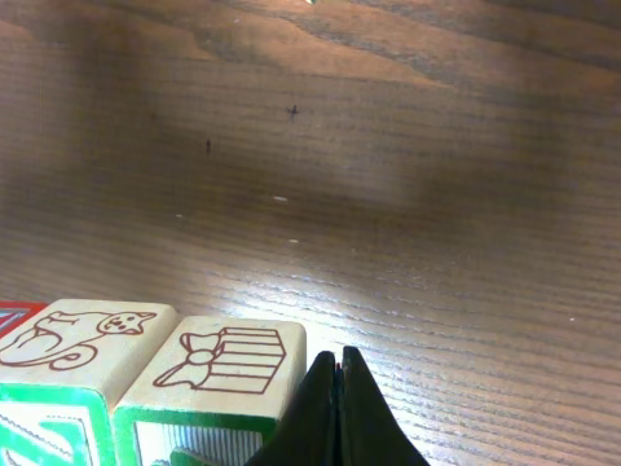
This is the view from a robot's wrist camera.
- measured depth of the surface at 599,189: 0.145 meters
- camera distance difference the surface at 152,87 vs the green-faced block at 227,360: 0.090 meters
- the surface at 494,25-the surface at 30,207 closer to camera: the surface at 494,25
